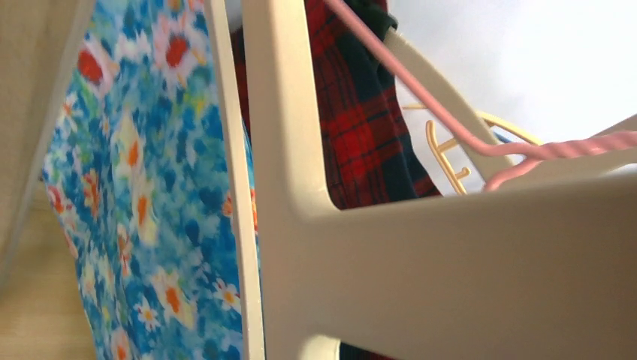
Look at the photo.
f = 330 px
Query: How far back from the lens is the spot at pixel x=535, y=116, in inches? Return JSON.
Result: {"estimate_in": 32.3}
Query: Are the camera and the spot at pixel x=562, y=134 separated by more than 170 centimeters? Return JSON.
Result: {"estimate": false}
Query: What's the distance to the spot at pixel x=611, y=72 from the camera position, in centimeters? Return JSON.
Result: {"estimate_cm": 70.5}
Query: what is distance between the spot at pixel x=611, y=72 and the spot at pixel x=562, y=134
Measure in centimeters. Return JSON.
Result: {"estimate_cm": 15.4}
